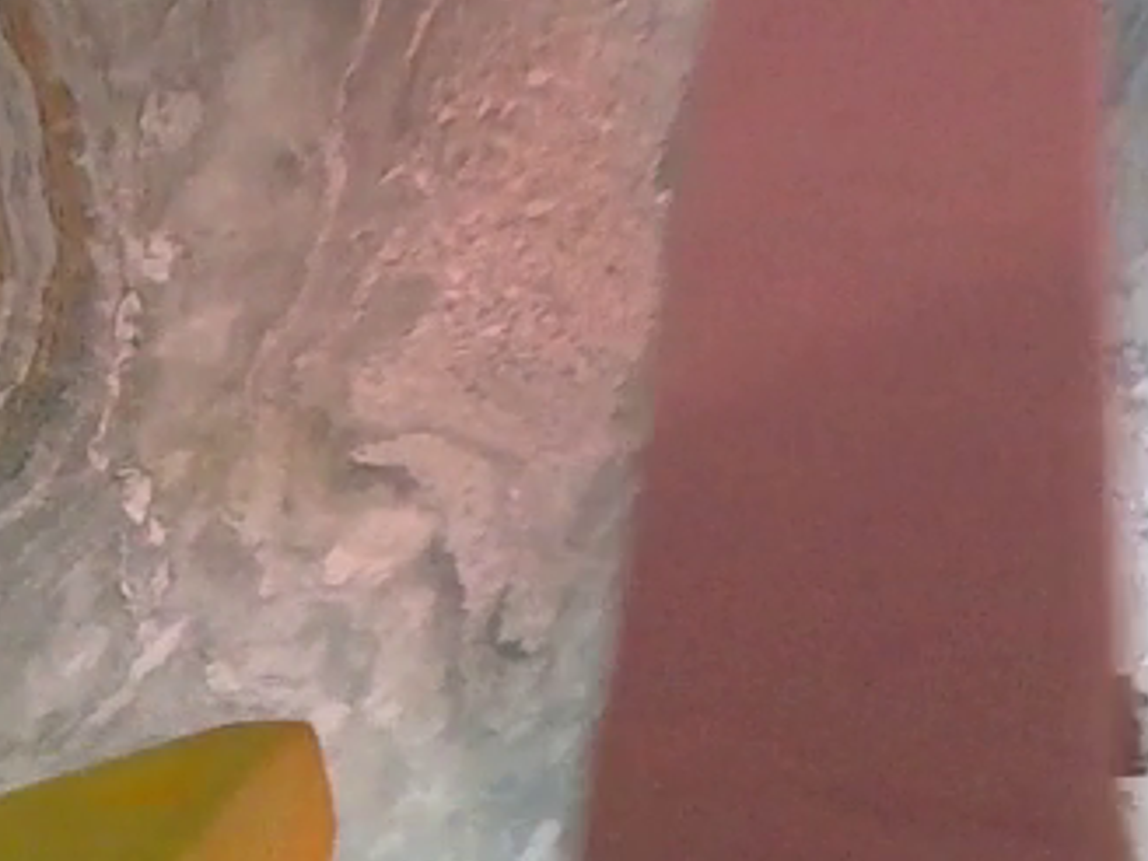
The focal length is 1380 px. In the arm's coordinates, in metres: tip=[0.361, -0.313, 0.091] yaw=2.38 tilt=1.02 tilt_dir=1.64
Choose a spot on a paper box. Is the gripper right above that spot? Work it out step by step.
Paper box: at (869, 488)
Where the gripper would land: (88, 217)
Gap right in the image ≈ 0.015 m
Gap up in the image ≈ 0.020 m (as if seen from straight overhead; perspective puts the point's pixel below the landing spot)
Image right, in the arm's axes = (cos(yaw), sin(yaw)) = (cos(2.38), sin(2.38)) = (-0.724, 0.690)
Image up, in the arm's axes = (-sin(yaw), cos(yaw)) = (-0.690, -0.724)
Move = gap right × image right + gap up × image up = 0.015 × (-0.724, 0.690) + 0.020 × (-0.690, -0.724) = (-0.025, -0.004) m
Target = tip + move = (0.361, -0.313) + (-0.025, -0.004) = (0.336, -0.317) m
Distance to move = √((-0.025)² + (-0.004)²) = 0.025 m
Lined up (within 0.02 m)? 0.025 ≥ 0.02, so no
